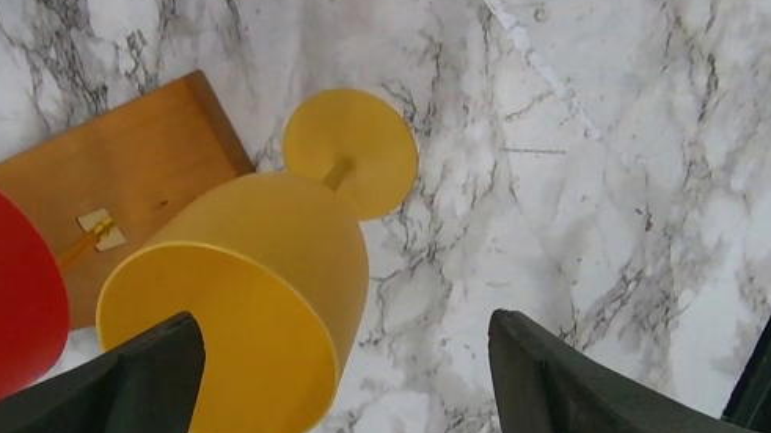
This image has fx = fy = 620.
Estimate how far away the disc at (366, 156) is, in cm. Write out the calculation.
True size ~ 7.2 cm
Edges: (298, 110), (411, 186)
Size in the image = sqrt((411 - 298)**2 + (186 - 110)**2) = 136 px
Distance from the camera = focal length * true size / size in the image = 620 * 7.2 / 136 = 32.8 cm
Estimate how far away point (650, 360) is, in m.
0.354
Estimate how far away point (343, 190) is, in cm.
34.1
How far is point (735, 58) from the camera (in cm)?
26.6
